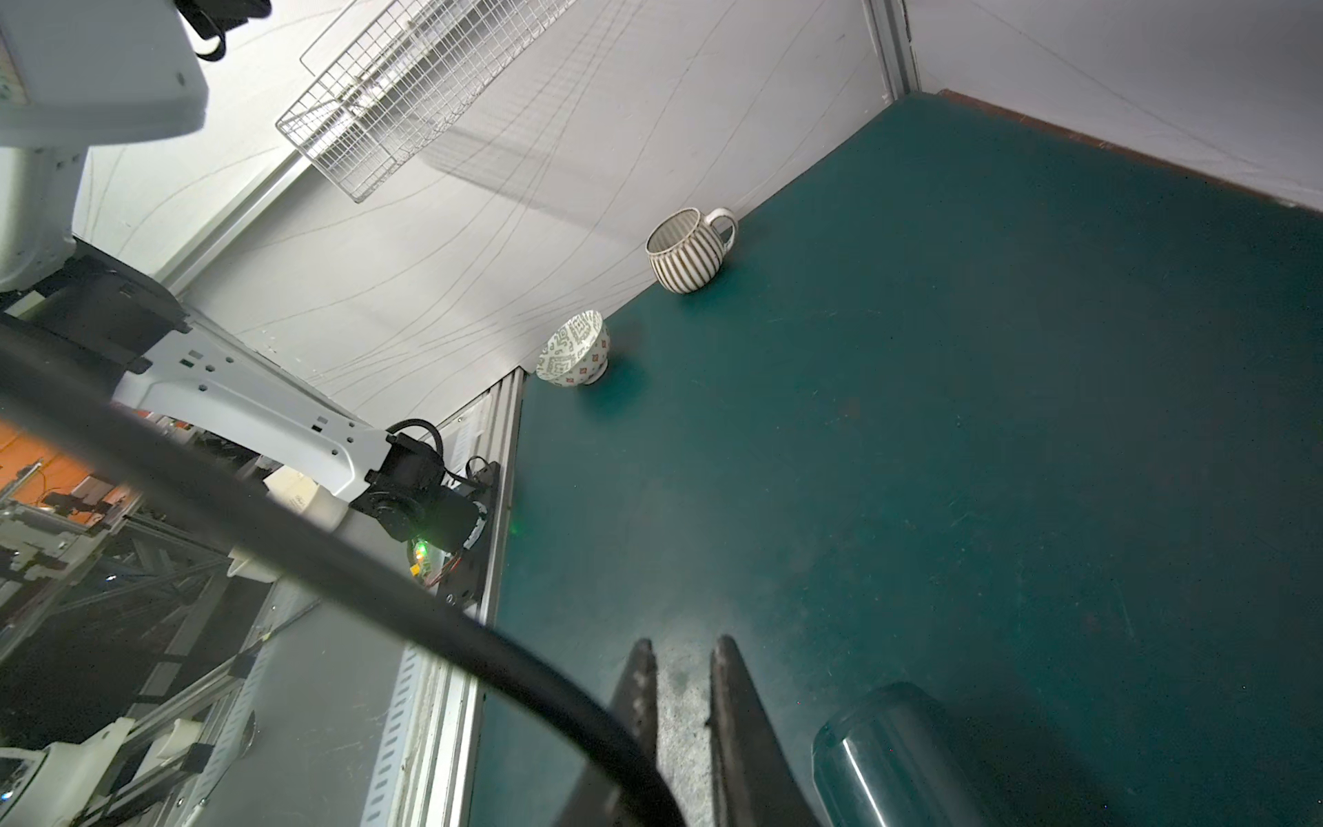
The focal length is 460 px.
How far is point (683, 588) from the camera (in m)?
0.40
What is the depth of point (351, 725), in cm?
51.6
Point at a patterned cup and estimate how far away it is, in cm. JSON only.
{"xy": [686, 248], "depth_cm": 62.1}
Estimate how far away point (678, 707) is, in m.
0.34
